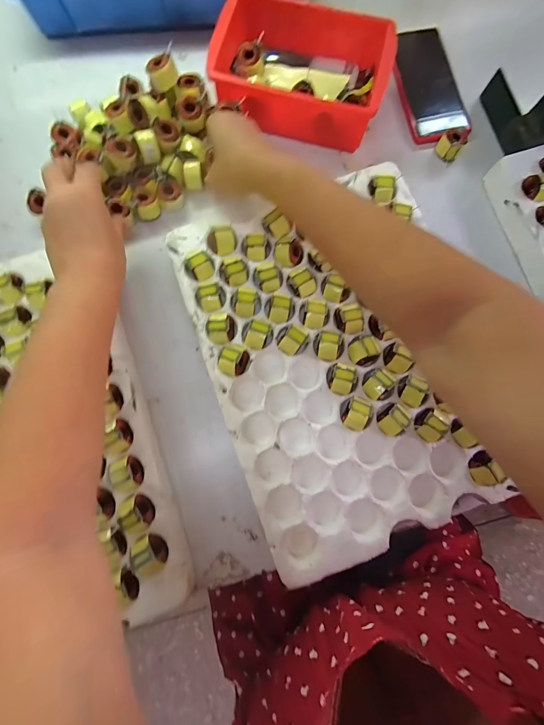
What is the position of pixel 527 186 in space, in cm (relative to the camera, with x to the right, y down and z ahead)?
(29.6, -20.4, 34.9)

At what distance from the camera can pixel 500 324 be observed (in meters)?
0.17

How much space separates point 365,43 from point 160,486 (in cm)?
56.9

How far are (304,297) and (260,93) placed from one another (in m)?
0.25

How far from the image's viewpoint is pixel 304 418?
0.31 meters

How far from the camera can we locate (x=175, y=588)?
272mm

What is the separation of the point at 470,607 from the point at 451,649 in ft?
0.14

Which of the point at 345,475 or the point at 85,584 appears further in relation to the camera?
the point at 345,475

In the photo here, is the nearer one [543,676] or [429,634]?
[543,676]

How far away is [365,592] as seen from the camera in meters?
0.28

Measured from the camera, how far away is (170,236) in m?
0.34

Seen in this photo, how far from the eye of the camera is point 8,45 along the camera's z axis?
1.303ft

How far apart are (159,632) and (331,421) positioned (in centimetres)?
108.1

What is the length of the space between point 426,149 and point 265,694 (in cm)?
59.3

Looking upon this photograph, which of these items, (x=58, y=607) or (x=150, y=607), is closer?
(x=58, y=607)

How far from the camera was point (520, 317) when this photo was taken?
0.16 meters

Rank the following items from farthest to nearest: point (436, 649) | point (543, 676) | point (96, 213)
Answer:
point (96, 213) > point (436, 649) > point (543, 676)

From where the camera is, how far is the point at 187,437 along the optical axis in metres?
0.34

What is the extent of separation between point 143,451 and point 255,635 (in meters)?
0.30

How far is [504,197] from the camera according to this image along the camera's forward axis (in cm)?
36.2

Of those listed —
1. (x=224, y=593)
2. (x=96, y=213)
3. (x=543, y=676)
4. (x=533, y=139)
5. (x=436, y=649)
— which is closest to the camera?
(x=543, y=676)

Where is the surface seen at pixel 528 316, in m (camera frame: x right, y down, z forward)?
(0.137, -0.024, 0.160)

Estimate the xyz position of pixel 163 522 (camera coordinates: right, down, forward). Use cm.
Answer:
(-10.4, 15.3, 28.6)
